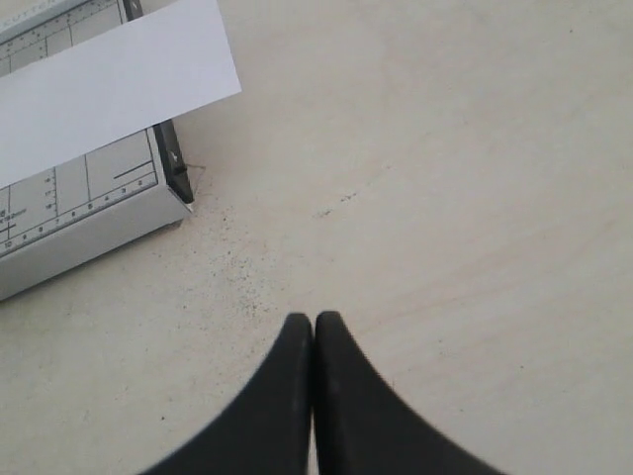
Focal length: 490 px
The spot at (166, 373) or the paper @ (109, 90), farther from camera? the paper @ (109, 90)
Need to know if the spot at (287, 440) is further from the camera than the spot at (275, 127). no
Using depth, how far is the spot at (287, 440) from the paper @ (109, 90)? 299 millimetres
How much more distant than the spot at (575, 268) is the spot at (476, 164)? 39 millimetres
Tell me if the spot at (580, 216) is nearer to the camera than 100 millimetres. no
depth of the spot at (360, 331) 234 millimetres
